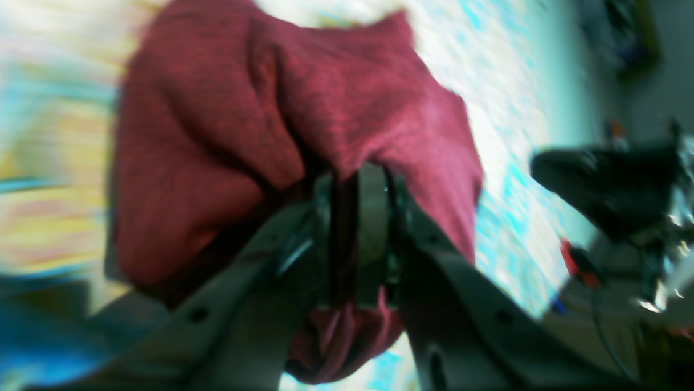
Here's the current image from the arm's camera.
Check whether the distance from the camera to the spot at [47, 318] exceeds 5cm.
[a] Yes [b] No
[a]
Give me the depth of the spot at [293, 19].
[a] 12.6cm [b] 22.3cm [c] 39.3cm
[b]
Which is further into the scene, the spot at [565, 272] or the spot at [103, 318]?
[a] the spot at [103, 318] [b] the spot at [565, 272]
[b]
